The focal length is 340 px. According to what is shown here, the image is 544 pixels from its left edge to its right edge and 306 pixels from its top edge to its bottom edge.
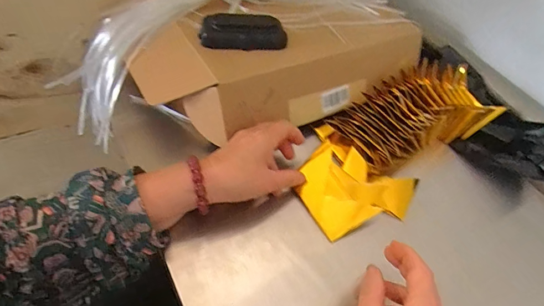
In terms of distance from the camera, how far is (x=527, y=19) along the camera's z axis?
55.2 centimetres

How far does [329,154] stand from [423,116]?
15.4 cm

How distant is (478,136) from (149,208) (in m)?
0.470

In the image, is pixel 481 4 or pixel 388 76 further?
pixel 481 4

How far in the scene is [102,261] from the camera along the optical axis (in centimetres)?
31.9

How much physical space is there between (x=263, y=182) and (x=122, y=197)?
0.463 feet

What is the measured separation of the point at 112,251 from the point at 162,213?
0.180 ft

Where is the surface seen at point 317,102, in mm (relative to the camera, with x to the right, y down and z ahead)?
(63, -69, 466)

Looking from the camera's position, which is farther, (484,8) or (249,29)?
(484,8)

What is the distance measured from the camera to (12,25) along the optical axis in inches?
17.79

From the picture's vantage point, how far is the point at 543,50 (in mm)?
537

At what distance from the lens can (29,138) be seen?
612 mm

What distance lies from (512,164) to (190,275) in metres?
0.467

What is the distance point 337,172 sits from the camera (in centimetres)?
43.1

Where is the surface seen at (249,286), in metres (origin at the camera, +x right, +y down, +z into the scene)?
(-0.023, 0.134, 0.341)

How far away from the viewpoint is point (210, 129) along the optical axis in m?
0.426

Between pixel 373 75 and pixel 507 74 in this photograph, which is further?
pixel 507 74

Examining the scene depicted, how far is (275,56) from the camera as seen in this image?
0.431 metres

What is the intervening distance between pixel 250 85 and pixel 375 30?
23.5 cm

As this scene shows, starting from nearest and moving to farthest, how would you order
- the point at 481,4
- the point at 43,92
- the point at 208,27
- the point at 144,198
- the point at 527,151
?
the point at 144,198
the point at 208,27
the point at 527,151
the point at 43,92
the point at 481,4

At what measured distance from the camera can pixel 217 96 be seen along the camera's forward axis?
1.302ft

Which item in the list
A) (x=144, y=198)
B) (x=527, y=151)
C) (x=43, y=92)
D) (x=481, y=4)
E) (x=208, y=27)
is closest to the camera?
(x=144, y=198)

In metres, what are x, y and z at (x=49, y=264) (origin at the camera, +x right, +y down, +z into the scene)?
(-0.202, 0.101, 0.307)
